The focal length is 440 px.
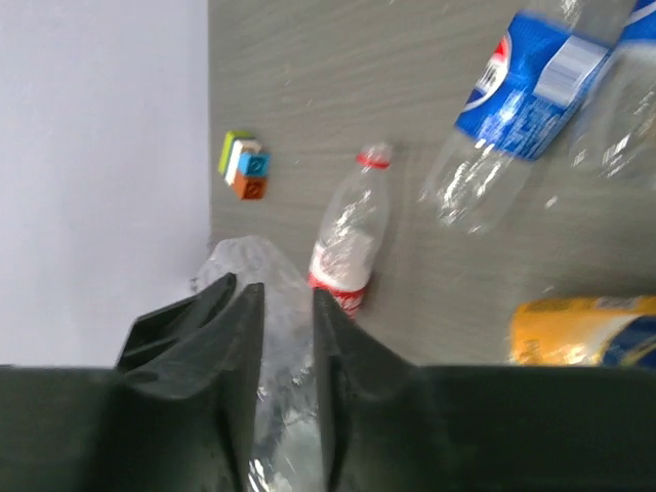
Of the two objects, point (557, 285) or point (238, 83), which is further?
point (238, 83)

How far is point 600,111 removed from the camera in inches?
9.94

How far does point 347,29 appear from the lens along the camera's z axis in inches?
18.40

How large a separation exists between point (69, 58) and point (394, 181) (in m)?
0.58

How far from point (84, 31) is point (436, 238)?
0.65m

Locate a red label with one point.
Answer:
[343,297]

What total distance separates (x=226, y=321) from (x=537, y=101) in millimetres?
250

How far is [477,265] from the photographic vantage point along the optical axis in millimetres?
372

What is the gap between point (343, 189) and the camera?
16.70 inches

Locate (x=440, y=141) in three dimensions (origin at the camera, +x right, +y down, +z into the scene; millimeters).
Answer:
(96, -90, 391)

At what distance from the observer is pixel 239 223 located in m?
0.70

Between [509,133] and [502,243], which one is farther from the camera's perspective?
[502,243]

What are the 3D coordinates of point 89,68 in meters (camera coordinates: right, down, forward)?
(-0.389, -0.290, 0.691)

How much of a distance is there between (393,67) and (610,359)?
30.4 cm

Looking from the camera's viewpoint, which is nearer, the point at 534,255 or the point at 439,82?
the point at 534,255

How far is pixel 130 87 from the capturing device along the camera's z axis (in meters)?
0.74

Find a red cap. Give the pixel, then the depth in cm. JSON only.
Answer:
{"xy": [374, 157], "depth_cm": 39.7}

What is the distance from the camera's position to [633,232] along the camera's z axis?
0.28 meters

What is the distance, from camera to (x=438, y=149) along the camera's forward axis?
39.3 cm
